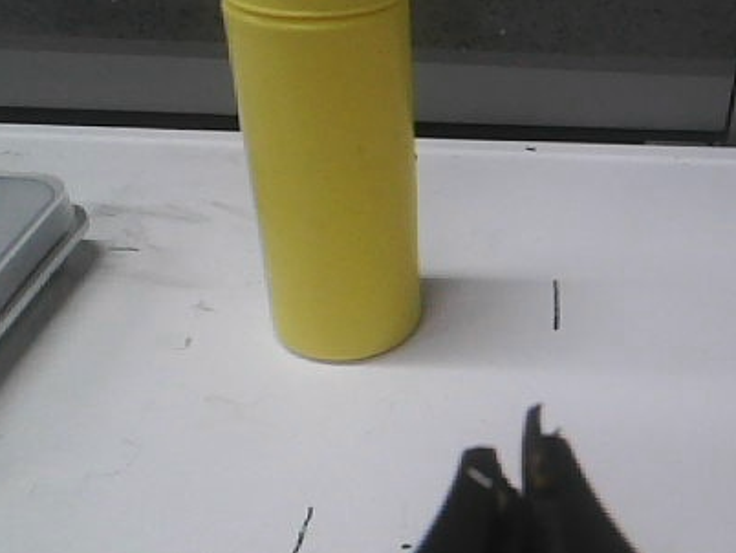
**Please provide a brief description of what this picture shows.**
A yellow cylindrical object stands on a marked white surface, with part of a grey object at the left edge and dark gripper tips at the bottom.

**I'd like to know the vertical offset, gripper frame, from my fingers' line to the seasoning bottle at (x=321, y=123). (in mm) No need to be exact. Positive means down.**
-9

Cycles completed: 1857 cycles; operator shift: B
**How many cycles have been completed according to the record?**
1857 cycles

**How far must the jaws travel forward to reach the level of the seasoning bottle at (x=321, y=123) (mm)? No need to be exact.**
204

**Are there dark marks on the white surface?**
Yes, there are several dark marks on the white surface.

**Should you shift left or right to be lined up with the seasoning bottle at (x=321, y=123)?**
left

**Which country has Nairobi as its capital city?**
Nairobi is the capital city of Kenya.

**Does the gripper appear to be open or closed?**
Closed, or very nearly so.

